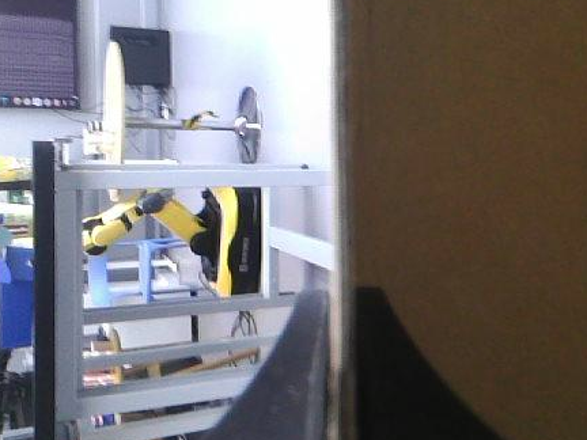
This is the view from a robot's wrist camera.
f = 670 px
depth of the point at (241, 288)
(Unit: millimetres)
3749
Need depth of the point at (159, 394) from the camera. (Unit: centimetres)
241.5
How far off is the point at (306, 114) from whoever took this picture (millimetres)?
3029
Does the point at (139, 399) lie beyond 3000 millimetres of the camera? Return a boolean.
false
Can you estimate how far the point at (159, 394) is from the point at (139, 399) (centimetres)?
6.8
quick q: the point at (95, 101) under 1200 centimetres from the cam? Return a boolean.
true
